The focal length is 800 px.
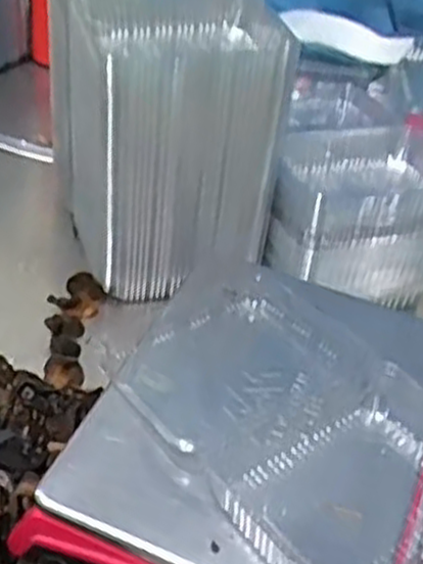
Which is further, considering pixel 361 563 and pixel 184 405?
pixel 184 405

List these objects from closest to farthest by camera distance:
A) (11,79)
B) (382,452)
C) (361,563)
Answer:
1. (361,563)
2. (382,452)
3. (11,79)

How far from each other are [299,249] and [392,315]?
5.67 inches

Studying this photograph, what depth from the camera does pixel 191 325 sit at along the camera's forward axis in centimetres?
62.0

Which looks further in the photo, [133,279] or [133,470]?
[133,279]

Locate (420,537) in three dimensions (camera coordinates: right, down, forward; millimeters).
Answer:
(128, 157, 489)

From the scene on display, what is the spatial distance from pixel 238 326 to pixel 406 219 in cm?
22.8

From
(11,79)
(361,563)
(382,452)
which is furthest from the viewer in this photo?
(11,79)

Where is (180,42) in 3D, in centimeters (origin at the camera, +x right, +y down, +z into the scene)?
(-2.9, -21.7, 74.7)

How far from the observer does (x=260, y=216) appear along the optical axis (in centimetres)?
79.8

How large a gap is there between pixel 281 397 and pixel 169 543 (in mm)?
144

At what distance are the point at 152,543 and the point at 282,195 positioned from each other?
41.3cm

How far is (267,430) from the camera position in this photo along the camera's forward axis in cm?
54.6

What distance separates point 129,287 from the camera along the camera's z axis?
31.44 inches

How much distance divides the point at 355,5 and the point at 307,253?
2.940ft

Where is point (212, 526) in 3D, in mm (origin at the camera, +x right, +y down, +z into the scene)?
(1, 152, 485)

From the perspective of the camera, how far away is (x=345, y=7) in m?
1.520

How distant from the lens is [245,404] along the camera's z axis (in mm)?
565

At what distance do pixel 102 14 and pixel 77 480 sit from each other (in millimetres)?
466

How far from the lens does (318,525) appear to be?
491 mm

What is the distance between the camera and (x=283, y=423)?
55.2 centimetres

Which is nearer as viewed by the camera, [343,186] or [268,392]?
[268,392]

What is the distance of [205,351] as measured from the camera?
0.603 metres
